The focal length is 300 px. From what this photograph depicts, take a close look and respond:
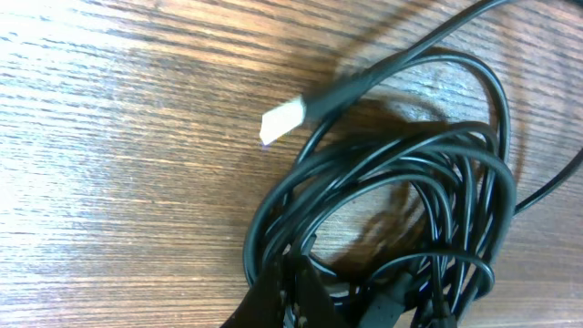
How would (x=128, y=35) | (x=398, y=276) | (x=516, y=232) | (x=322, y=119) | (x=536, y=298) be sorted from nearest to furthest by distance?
(x=128, y=35)
(x=322, y=119)
(x=398, y=276)
(x=516, y=232)
(x=536, y=298)

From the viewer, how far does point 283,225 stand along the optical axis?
0.100m

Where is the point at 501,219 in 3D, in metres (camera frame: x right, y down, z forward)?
(0.083, 0.021, 0.116)

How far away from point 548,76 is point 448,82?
44 millimetres

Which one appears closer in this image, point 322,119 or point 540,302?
point 322,119

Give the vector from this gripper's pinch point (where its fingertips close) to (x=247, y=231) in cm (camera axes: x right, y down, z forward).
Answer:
(-1.5, -1.0, 0.8)

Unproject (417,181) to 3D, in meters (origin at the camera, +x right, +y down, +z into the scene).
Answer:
(0.043, 0.006, 0.102)

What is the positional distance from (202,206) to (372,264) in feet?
0.254

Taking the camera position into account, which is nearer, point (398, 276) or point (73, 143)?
point (73, 143)

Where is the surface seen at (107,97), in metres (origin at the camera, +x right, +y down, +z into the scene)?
(-0.051, -0.019, 0.081)

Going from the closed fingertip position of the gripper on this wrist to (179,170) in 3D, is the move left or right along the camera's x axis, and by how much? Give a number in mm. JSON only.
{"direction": "left", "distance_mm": 35}

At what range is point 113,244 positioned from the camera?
10.1cm

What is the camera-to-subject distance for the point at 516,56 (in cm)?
10.4

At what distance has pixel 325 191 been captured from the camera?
97 millimetres

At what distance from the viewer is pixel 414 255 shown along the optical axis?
0.120 m

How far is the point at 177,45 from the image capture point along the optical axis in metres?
0.080

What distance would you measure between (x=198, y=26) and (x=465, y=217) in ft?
0.368

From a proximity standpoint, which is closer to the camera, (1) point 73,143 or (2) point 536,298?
(1) point 73,143

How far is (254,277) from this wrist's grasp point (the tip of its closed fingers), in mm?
19

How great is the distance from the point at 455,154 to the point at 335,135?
0.040 m

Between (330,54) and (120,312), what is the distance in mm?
122

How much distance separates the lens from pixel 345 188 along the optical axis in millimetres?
98

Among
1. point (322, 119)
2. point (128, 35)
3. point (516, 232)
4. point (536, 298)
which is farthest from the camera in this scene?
point (536, 298)

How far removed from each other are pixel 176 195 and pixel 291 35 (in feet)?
0.206

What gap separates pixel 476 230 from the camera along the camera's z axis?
0.117 meters

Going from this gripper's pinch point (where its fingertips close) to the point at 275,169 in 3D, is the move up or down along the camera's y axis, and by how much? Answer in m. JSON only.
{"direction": "up", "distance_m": 0.032}

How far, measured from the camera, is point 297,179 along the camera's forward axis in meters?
0.099
